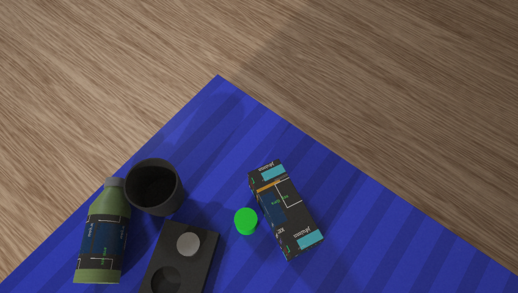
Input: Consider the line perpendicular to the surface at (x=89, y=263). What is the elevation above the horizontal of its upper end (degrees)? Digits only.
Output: 88
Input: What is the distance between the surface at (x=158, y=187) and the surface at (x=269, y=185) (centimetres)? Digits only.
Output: 17.4
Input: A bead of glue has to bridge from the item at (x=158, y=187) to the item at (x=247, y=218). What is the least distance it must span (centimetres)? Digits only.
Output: 8.1
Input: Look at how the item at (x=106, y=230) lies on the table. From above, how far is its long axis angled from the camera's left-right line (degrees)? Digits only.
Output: 90
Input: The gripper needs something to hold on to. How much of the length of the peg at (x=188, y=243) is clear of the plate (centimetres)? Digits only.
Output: 0.7
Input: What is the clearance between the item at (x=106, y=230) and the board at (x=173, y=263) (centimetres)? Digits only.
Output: 2.7
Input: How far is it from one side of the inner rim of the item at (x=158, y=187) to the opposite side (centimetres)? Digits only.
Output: 6.7
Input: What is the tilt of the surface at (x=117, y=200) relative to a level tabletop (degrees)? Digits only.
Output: 48
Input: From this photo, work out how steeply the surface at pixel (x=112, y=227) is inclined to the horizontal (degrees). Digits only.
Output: 37
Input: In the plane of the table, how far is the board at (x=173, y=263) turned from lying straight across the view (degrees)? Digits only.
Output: 75
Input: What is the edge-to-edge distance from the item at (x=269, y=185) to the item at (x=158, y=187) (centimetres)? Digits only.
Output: 9.3
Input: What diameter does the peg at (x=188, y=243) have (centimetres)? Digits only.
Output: 3.1
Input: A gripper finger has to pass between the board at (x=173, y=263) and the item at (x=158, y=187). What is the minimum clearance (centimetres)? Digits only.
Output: 0.6
